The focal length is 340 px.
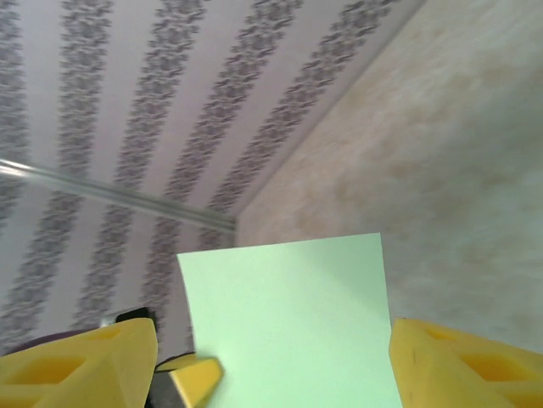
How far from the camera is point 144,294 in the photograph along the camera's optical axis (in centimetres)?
84.4

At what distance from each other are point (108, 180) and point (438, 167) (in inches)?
32.13

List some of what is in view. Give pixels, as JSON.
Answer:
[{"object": "sheet", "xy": [288, 323]}]

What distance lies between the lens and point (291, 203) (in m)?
0.75

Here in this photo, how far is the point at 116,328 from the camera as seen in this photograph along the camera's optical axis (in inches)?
3.24

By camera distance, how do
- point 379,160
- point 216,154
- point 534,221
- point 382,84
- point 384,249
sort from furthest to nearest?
1. point 216,154
2. point 382,84
3. point 379,160
4. point 384,249
5. point 534,221

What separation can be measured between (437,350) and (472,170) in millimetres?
368

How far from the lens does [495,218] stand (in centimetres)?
33.9

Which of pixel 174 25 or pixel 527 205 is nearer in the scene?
pixel 527 205

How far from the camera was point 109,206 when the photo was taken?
90.4 centimetres

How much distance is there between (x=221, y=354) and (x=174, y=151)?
649 millimetres

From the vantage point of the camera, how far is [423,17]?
1.696ft

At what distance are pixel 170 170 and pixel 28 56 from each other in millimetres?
372

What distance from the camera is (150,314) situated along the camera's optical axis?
322 mm

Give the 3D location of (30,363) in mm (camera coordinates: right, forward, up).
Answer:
(-49, 67, -32)

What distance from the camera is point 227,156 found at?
2.759 ft

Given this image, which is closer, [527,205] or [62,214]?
[527,205]

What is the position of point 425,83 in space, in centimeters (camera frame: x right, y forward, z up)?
(22.1, 47.6, 17.8)
